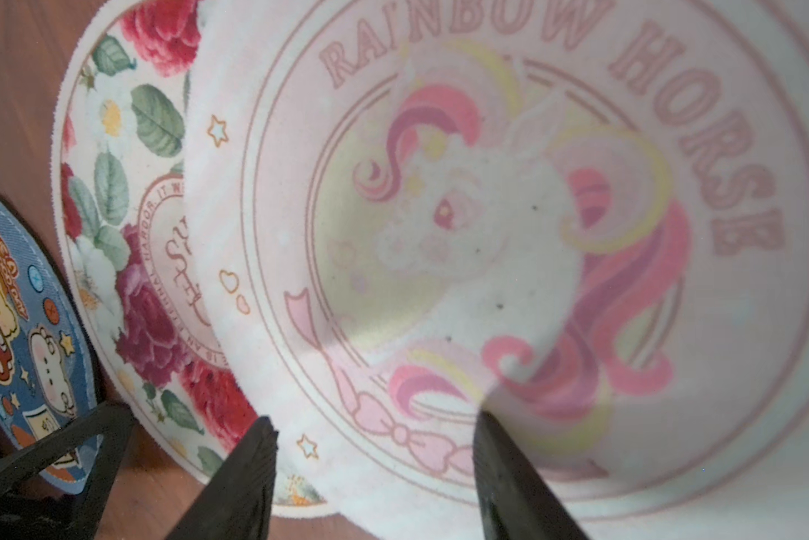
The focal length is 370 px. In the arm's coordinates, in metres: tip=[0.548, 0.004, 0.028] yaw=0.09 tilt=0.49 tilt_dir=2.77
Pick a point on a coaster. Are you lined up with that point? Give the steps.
Coaster: pixel (125, 237)
Spot straight below the gripper: (399, 406)
Gap right in the image ≈ -0.118 m
Gap up in the image ≈ 0.031 m
Image right, in the arm's axes = (cos(yaw), sin(yaw)) = (cos(0.09), sin(0.09)) = (0.996, 0.090)
Image up, in the arm's axes = (-sin(yaw), cos(yaw)) = (-0.090, 0.996)
Move = gap right × image right + gap up × image up = -0.118 × (0.996, 0.090) + 0.031 × (-0.090, 0.996) = (-0.120, 0.020) m
Goal = tip + move = (0.548, 0.004) + (-0.120, 0.020) = (0.428, 0.024) m
Distance to move = √((-0.120)² + 0.020²) = 0.122 m
Lined up (within 0.02 m)? 0.122 ≥ 0.02, so no
